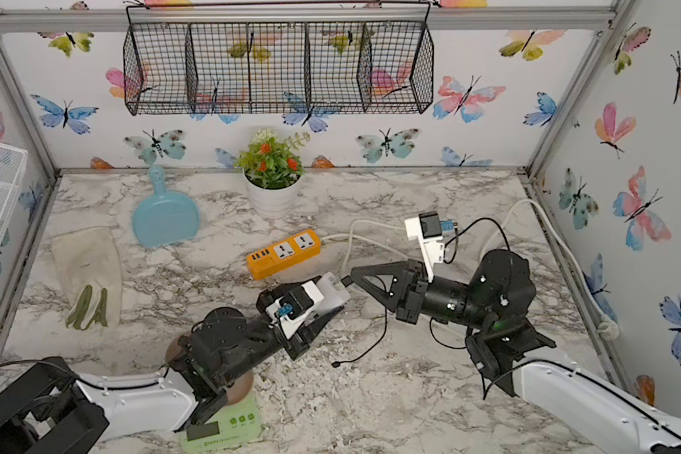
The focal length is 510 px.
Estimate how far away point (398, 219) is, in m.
1.140
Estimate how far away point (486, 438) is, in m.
0.846
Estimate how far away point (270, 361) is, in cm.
93.0
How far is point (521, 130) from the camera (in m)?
1.172
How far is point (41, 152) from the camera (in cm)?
119.2
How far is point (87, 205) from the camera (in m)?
1.168
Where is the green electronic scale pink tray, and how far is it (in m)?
(238, 423), 0.840 m
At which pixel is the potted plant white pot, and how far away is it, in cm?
(270, 203), 110.3 cm
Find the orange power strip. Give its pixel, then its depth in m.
(305, 244), 1.058 m
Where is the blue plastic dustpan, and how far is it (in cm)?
(162, 218), 113.1 cm
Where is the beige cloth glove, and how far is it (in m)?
(84, 257), 1.064 m
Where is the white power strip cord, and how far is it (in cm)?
(612, 331), 97.6 cm
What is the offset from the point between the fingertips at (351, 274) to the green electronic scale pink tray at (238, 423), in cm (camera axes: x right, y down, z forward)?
-17.0, 25.6, 10.4
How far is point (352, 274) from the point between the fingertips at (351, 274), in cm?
0.4
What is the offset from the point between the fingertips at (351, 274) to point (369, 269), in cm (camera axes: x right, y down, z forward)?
2.3, -0.8, -1.4
